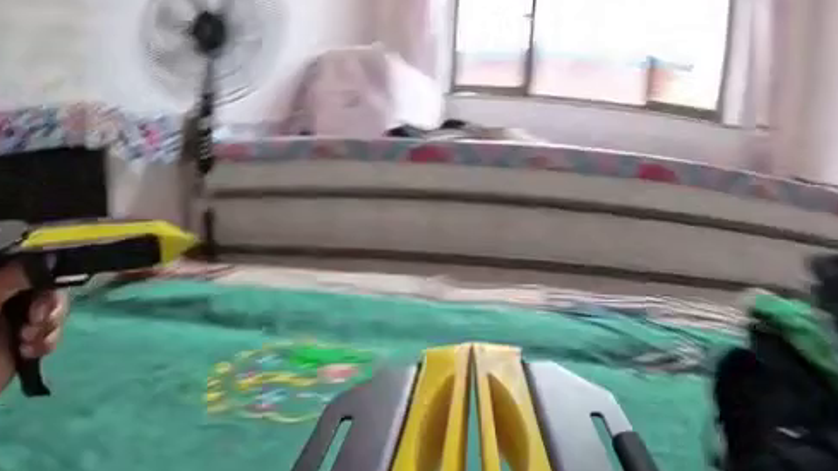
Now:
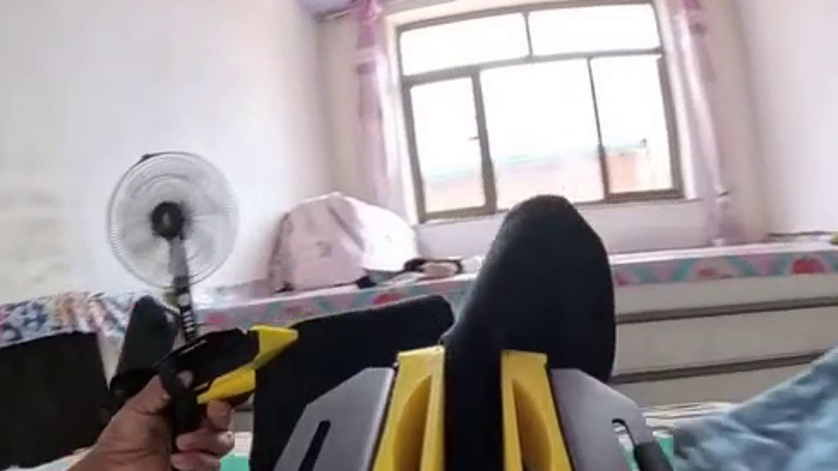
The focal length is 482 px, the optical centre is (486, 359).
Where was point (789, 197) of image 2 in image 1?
[830, 147]
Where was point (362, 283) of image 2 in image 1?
[396, 132]
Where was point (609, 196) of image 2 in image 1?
[648, 103]
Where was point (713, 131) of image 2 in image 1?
[770, 65]
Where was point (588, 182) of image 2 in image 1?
[630, 85]
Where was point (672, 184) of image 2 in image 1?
[714, 106]
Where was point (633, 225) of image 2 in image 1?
[667, 135]
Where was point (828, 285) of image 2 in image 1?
out of view
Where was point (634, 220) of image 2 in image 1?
[669, 130]
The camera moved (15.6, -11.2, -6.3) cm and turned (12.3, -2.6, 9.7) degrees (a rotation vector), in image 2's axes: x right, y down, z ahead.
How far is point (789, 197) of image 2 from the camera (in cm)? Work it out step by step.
In image 1: (830, 147)
Lens distortion: too large to triangulate
Depth by eye ≈ 298.8 cm
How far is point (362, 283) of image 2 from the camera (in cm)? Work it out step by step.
In image 1: (396, 132)
Lens distortion: too large to triangulate
Depth by eye ≈ 196.5 cm
